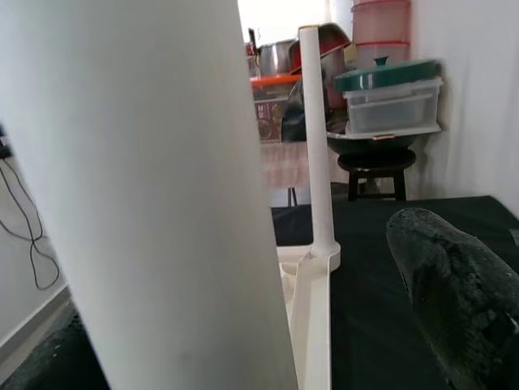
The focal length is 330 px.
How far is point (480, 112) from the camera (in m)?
0.80
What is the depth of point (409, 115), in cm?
98.1
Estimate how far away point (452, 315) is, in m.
0.07
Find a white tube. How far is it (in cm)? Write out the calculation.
Position in the image: (325, 245)
Edge pixels: (313, 26), (325, 255)
Span in pixels = sqrt((325 - 313)^2 + (255 - 26)^2) = 229 px
Actual span: about 34.4 cm
Distance from the camera = focal length * actual span / span in pixels = 330 * 34.4 / 229 = 49.6 cm
